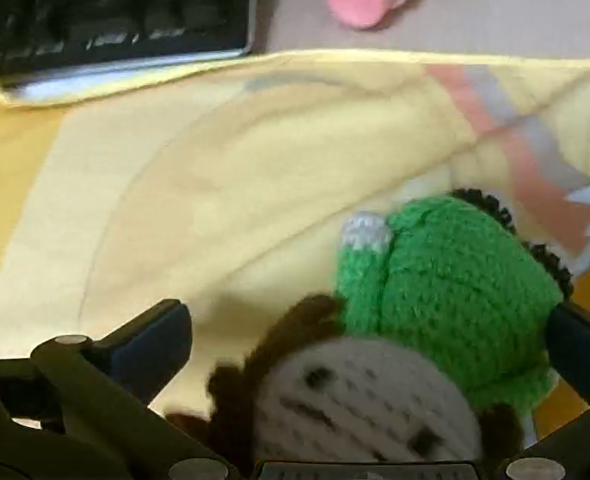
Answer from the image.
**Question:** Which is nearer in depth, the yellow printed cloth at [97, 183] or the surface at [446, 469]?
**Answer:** the surface at [446, 469]

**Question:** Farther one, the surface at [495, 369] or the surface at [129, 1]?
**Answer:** the surface at [129, 1]

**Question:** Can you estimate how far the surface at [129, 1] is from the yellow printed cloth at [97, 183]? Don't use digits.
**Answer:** eight centimetres

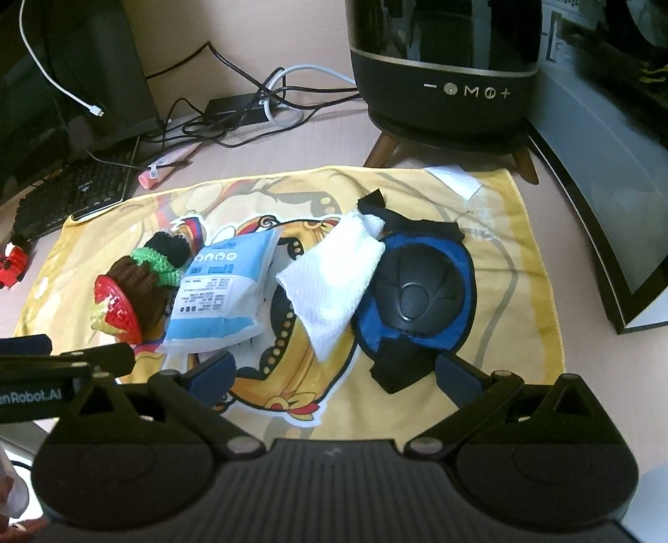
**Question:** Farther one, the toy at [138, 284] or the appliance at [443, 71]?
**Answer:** the toy

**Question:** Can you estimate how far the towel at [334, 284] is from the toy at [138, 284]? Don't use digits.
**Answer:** seventeen centimetres

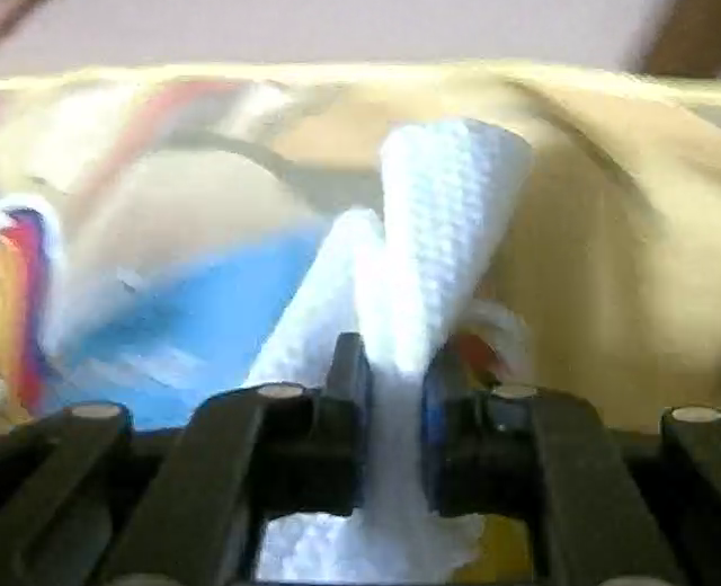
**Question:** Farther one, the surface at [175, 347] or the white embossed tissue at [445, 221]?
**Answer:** the surface at [175, 347]

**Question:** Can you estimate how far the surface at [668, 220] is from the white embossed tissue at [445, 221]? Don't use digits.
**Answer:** seven centimetres

